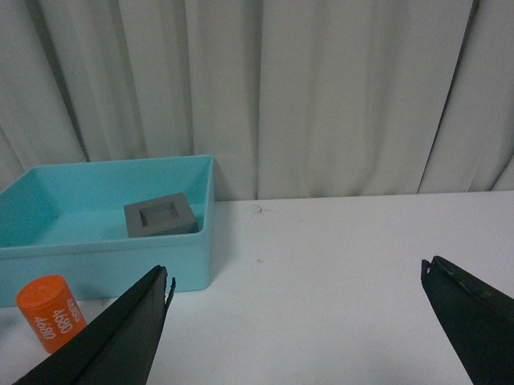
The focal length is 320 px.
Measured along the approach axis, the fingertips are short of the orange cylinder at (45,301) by 14.9 cm.
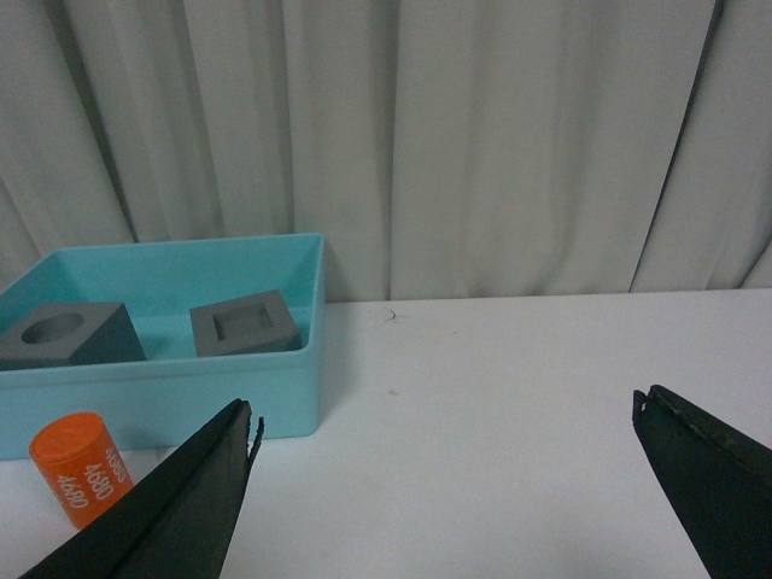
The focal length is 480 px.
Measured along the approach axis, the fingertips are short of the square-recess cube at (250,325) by 31.1 cm.
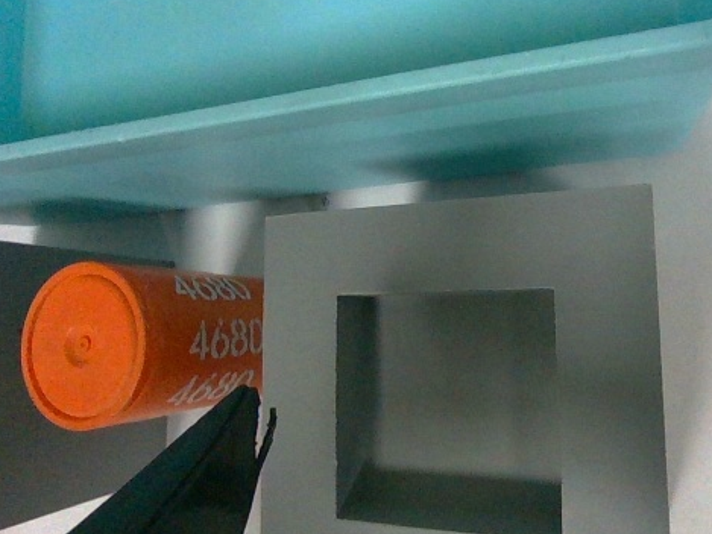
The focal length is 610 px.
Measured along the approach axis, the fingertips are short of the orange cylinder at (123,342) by 5.4 cm.
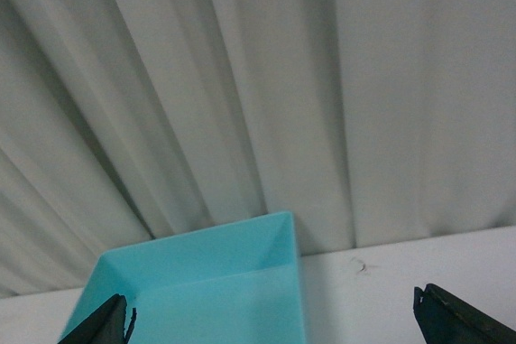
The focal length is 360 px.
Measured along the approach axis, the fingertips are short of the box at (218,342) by 26.4 cm.
